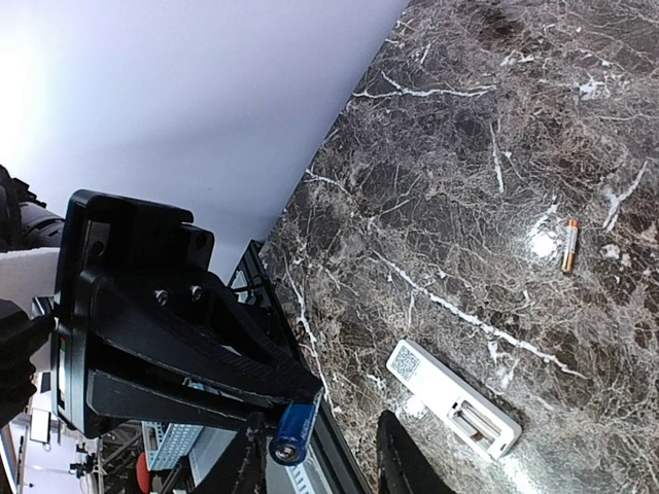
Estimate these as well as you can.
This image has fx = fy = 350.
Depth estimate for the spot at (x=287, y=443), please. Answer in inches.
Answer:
~3.6 in
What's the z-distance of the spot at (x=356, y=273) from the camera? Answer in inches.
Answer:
~17.6 in
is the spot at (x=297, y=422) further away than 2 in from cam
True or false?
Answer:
True
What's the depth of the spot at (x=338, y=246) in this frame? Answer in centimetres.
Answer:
~49.0 cm
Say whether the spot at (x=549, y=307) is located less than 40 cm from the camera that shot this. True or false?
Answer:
True
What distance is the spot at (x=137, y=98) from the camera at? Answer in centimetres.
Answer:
~49.0 cm
